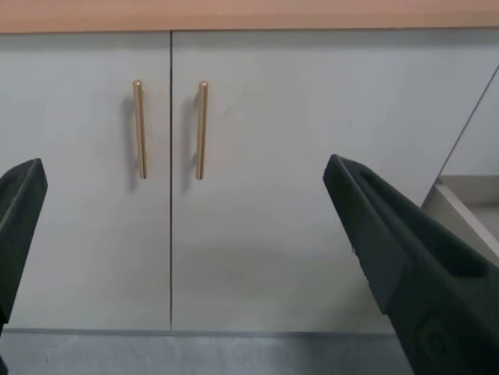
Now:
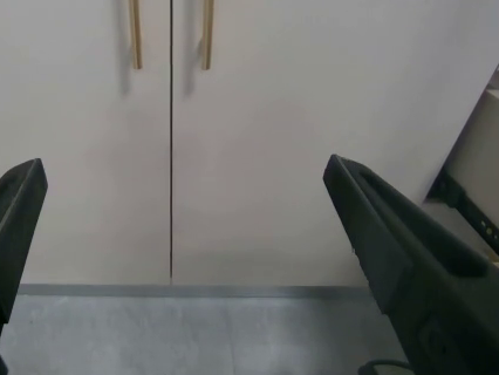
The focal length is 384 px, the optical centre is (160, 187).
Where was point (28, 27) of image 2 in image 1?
[52, 143]
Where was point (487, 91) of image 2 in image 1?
[436, 185]
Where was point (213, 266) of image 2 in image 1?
[208, 315]
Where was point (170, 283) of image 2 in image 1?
[170, 328]
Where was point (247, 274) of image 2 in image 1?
[238, 321]
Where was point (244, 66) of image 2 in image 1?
[231, 171]
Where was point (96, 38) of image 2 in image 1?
[109, 151]
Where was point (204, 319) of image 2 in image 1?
[200, 356]
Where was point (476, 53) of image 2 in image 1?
[423, 163]
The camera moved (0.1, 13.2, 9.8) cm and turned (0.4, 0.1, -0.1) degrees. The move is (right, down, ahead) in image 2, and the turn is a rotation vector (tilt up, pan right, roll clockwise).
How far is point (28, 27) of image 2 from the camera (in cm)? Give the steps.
In image 1: (52, 143)
Lens distortion: small
With the camera's turn undone = (52, 143) rotated by (-0.4, -0.1, 0.1) degrees = (51, 146)
Disparity in y = 146 − 27 = 119 px
Pixels from centre = 146 − 187 = -41 px
Depth = (focal length × move down − pixels from centre × move ahead) / disparity = (384 × 13.2 − (-41) × 9.8) / 119 = (5068.8 − (-401.8)) / 119 = 5470.6 / 119 = 46.0 cm
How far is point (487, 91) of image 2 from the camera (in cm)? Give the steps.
In image 1: (436, 185)
Lens distortion: too large to triangulate
Depth ≈ 50.5 cm
